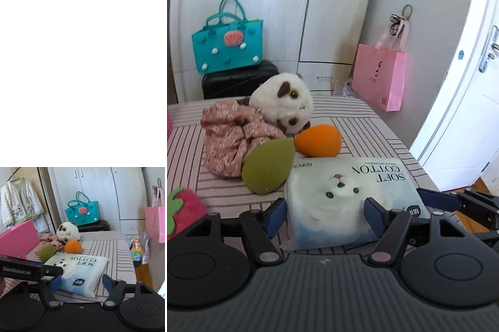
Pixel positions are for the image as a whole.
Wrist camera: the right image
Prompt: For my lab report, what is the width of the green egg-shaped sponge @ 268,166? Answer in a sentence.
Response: To grasp the green egg-shaped sponge @ 268,166, the gripper must open about 43 millimetres.

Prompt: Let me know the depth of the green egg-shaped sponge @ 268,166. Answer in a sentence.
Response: The green egg-shaped sponge @ 268,166 sits 159 millimetres from the camera.

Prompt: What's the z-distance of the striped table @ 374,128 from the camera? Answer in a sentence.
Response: The striped table @ 374,128 appears at a camera distance of 300 millimetres.

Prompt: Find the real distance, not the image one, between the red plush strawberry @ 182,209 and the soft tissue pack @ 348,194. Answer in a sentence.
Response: The soft tissue pack @ 348,194 lies at a distance from the red plush strawberry @ 182,209 of about 137 millimetres.

